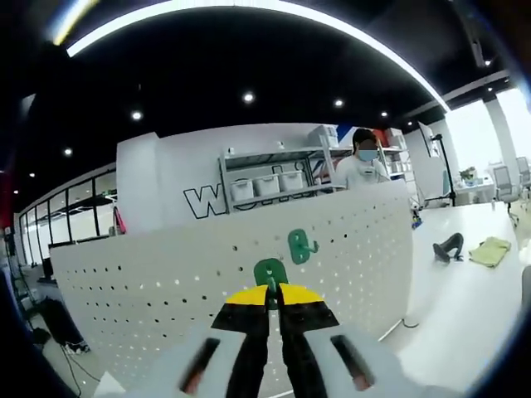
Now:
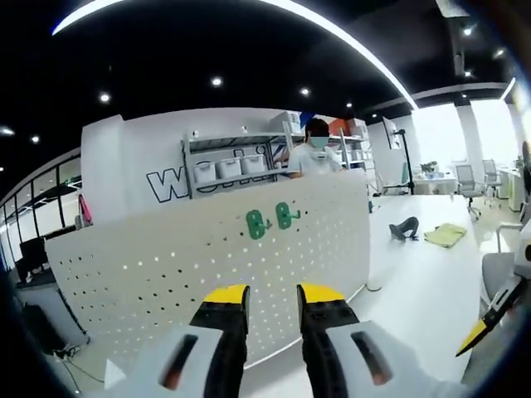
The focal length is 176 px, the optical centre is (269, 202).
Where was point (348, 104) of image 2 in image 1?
[383, 113]
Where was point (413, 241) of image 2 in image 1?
[457, 262]
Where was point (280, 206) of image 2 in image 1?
[294, 237]
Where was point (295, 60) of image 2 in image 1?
[324, 71]
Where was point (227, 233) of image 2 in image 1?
[221, 269]
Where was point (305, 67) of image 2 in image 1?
[335, 77]
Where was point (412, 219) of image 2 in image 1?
[457, 235]
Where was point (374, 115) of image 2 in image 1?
[410, 123]
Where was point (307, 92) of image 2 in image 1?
[341, 103]
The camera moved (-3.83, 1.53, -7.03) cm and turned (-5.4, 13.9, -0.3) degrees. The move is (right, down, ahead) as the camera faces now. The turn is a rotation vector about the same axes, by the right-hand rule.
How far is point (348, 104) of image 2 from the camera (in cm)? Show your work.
Same point in image 1: (383, 113)
Lens distortion: too large to triangulate
Depth by eye: about 370.2 cm
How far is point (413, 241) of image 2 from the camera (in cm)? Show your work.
Same point in image 1: (457, 262)
Lens distortion: too large to triangulate
Depth by eye: about 60.3 cm
